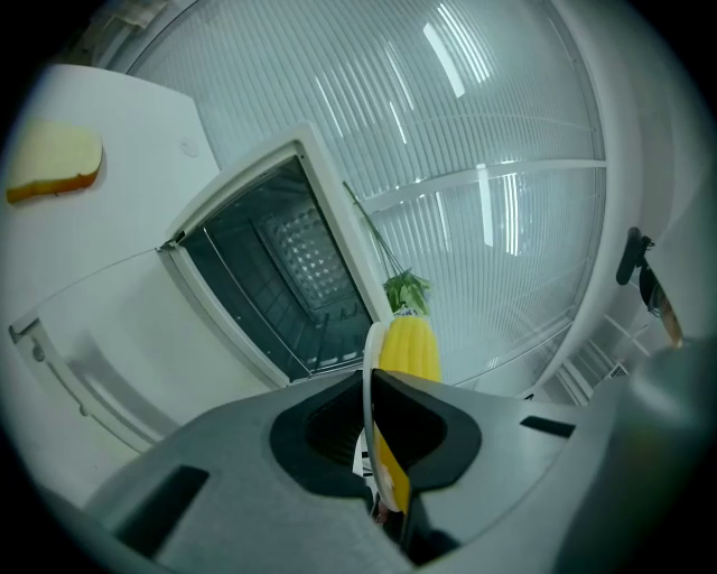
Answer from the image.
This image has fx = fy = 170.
Is it the case that the corn at 409,351 is closer to the camera than the plate at 366,387?
Answer: no
Estimate the camera's range to the point at 390,388. Round it.
Answer: Roughly 8 cm.
depth check: the point at 368,150 vs the point at 238,364, which is farther
Answer: Farther: the point at 368,150
